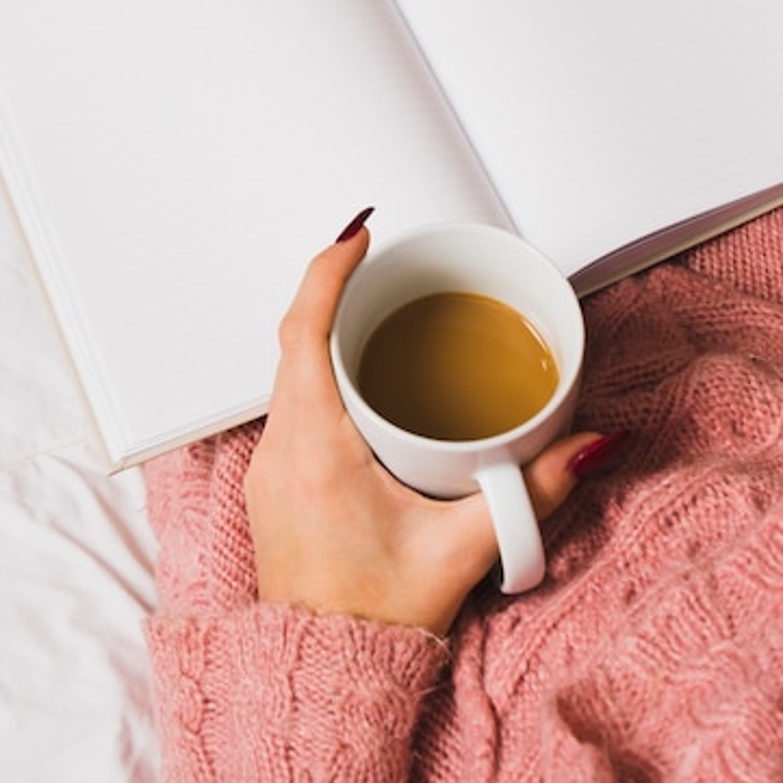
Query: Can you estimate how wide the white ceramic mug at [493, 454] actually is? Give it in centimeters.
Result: The real-world width of the white ceramic mug at [493, 454] is close to 7.5 centimeters.
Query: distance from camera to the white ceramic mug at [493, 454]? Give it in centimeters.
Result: The distance from the camera to the white ceramic mug at [493, 454] is 58.8 centimeters.
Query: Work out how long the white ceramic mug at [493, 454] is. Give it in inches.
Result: The physical length of the white ceramic mug at [493, 454] comes to roughly 4.6 inches.
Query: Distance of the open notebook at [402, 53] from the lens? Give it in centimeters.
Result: The camera is separated from the open notebook at [402, 53] by 73.5 centimeters.
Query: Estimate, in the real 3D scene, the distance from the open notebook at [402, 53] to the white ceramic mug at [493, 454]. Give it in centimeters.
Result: Taking depth into account, the open notebook at [402, 53] and the white ceramic mug at [493, 454] are 19.5 centimeters apart.
